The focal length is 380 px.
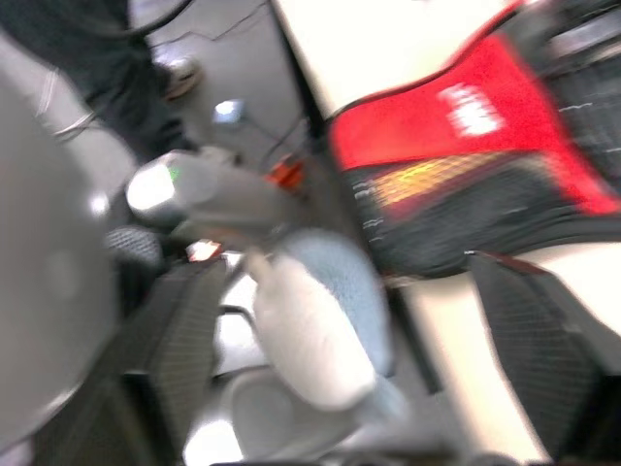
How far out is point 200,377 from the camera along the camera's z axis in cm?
8.0

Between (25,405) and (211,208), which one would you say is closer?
(25,405)

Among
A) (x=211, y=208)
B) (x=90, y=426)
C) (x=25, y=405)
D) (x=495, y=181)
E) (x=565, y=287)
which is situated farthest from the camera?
(x=211, y=208)

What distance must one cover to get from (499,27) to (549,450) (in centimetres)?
27.2

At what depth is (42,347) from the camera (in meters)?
0.171

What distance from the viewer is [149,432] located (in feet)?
0.215

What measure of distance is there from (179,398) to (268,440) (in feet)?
0.853

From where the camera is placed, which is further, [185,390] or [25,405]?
[25,405]

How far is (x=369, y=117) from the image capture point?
0.832ft

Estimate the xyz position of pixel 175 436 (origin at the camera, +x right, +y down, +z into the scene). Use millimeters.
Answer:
(-24, 37, 69)

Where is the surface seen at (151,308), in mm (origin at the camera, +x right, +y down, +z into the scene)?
(-30, 15, 73)

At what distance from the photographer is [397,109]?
249 millimetres

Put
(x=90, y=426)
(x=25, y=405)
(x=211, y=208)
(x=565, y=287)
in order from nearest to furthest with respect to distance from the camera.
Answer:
(x=90, y=426)
(x=565, y=287)
(x=25, y=405)
(x=211, y=208)

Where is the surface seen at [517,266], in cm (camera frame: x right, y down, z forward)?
(4.9, 0.8, 8.6)

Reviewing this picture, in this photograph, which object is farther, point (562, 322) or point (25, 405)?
point (25, 405)

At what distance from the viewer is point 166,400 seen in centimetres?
6.4

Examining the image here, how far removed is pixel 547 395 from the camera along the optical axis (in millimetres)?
70

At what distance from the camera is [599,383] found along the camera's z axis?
5.9cm

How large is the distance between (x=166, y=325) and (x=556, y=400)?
2.82 inches

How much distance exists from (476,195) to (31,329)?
23.7cm

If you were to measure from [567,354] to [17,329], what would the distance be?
0.198 m

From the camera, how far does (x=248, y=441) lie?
0.960 ft
